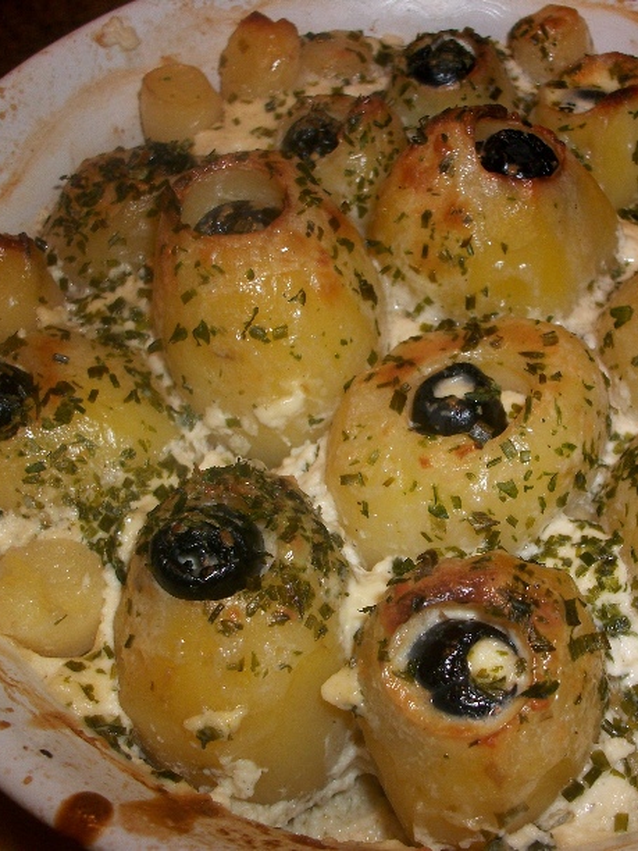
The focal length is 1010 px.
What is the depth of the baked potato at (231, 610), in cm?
20.3
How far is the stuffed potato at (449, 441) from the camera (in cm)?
26.0
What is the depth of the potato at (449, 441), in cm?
26.0
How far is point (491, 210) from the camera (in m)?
0.276
